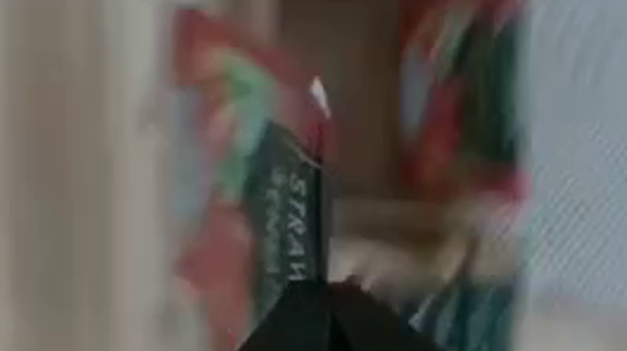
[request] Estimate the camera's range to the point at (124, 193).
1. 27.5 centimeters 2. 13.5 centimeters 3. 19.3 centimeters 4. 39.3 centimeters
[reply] 1.
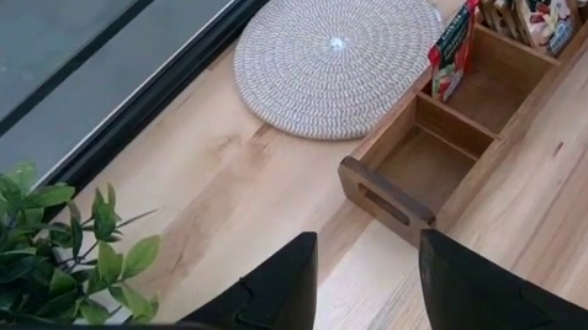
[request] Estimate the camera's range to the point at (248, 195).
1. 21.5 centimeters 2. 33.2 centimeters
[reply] 2.
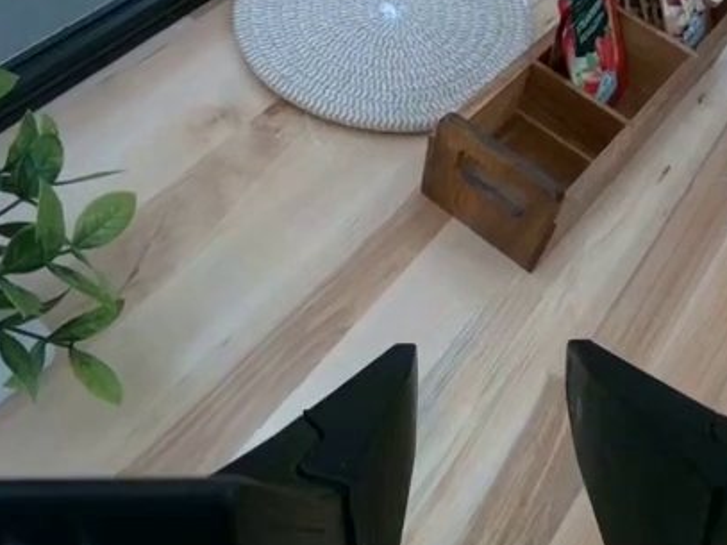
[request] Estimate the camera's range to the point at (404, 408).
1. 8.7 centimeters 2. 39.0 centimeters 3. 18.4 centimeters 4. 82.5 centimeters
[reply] 1.
